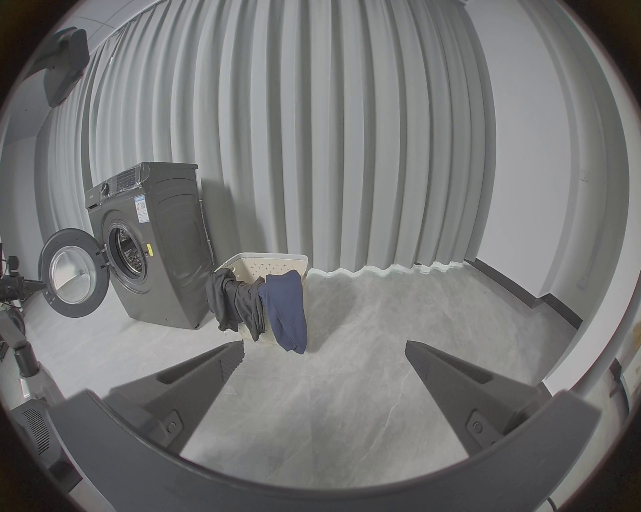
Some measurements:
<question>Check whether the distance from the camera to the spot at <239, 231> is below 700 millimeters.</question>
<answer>no</answer>
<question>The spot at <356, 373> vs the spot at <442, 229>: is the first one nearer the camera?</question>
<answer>yes</answer>
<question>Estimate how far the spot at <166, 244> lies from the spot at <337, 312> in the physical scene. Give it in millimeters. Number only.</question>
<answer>906</answer>
